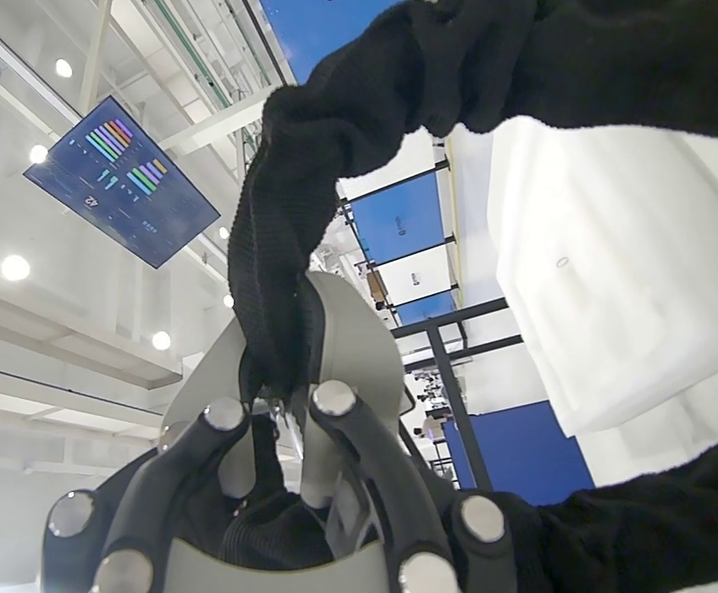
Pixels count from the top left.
Input: What's the extra depth of pixel (195, 316) beyond pixel (97, 320)? Use metres. Tell me briefly.
Output: 1.45 m behind.
Input: What's the extra depth of pixel (8, 162) beyond pixel (92, 502)? Use metres. Tell me briefly.
Output: 3.21 m behind.
Input: What's the extra depth of pixel (87, 66) beyond pixel (151, 169)? Use metres. Tell me briefly.
Output: 0.66 m behind.
